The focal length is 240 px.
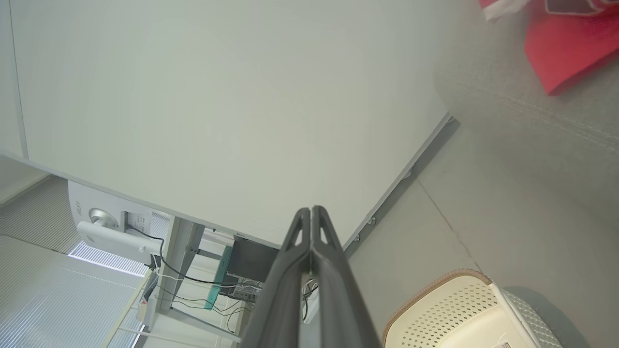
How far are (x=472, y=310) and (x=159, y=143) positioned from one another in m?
0.88

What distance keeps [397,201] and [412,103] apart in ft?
1.21

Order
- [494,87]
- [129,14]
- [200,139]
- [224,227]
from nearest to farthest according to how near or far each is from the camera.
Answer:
[494,87] → [129,14] → [200,139] → [224,227]

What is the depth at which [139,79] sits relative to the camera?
62.5cm

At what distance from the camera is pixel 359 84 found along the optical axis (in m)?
0.66

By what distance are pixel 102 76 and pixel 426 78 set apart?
2.860 feet

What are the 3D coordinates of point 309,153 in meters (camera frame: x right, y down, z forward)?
(0.003, -0.064, 0.759)

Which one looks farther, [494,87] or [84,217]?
[84,217]

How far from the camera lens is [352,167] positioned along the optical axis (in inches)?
31.00

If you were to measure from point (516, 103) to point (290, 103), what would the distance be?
538 millimetres

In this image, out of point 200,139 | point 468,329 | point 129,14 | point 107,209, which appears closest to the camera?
point 468,329

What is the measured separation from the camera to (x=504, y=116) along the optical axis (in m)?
0.24

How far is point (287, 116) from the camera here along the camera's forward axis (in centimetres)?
69.6

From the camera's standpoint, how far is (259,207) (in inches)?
33.65

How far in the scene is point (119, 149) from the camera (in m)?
0.72

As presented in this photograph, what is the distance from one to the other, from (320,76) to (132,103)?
20.73 inches

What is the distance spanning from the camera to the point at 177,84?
0.64 metres

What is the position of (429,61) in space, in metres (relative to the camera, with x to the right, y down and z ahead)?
(0.324, -0.300, 0.631)

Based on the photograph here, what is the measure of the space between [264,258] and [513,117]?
1.77 meters

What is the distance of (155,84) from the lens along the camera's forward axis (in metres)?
0.63

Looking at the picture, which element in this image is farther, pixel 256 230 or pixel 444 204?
pixel 256 230

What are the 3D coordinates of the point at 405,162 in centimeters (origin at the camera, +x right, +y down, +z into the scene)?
(32.1, -3.7, 78.4)

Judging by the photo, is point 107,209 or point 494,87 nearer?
point 494,87
